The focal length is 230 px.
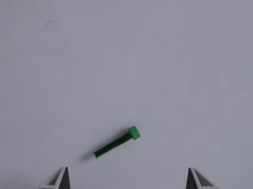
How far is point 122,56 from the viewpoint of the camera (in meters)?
0.157

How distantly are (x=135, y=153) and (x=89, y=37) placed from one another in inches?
3.64

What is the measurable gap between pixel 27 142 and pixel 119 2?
0.358 feet

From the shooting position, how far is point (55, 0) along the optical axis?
138mm

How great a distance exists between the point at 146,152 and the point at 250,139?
107 millimetres

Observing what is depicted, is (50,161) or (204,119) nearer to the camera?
(50,161)

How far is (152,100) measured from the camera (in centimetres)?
17.1

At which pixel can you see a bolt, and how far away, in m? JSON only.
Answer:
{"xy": [119, 141], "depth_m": 0.161}

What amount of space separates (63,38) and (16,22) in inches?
1.08

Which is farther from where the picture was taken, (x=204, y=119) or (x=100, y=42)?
(x=204, y=119)

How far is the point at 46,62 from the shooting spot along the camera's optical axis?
142mm

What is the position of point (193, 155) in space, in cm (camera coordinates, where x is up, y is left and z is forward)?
(-5.3, -5.8, 19.4)

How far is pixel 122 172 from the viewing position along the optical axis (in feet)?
0.572

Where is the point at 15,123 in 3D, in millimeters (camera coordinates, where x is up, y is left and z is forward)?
(-18, 69, 143)

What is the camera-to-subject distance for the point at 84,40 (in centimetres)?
14.7

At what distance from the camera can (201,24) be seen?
0.172m

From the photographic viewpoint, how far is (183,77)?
176mm
